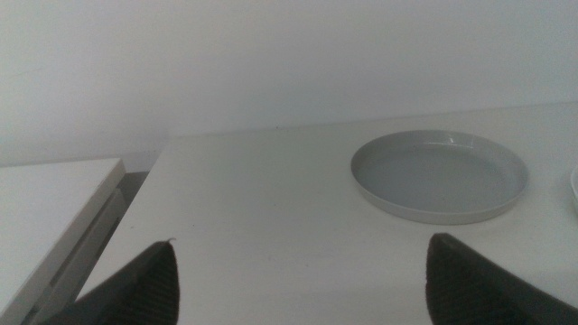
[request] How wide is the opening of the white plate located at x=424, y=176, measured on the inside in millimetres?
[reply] 184
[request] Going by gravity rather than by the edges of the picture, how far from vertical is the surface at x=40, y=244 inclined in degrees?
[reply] 88
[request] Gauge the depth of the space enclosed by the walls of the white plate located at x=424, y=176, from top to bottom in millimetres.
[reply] 17
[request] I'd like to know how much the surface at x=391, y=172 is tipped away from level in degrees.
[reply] 1
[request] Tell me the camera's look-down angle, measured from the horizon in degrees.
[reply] 29
